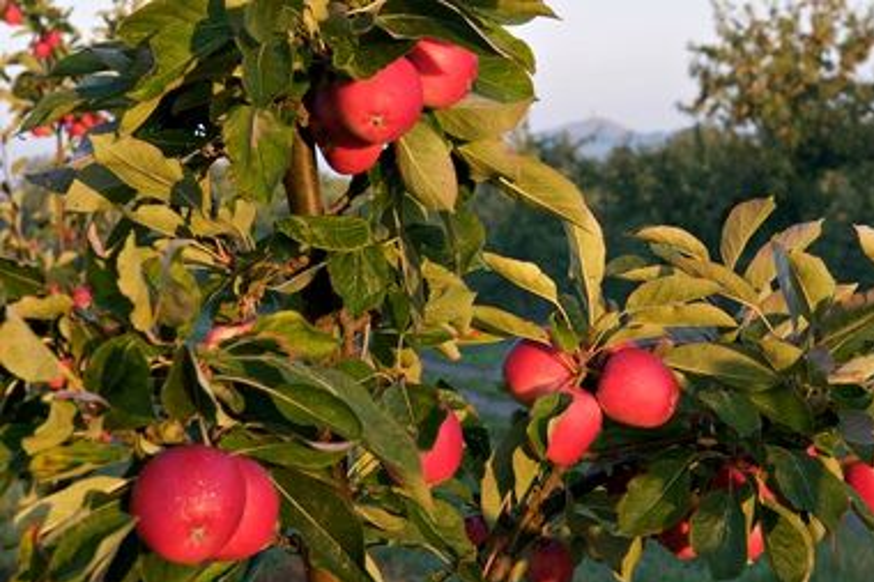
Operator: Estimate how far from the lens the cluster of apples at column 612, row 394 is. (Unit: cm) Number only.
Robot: 132.8
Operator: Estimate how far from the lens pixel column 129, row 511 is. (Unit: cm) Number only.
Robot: 111.2
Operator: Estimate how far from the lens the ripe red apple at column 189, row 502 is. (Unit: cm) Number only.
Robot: 107.3
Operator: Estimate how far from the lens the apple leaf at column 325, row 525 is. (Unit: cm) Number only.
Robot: 117.6
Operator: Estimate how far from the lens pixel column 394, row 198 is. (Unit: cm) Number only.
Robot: 127.5
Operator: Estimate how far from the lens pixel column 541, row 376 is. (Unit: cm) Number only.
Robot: 136.5
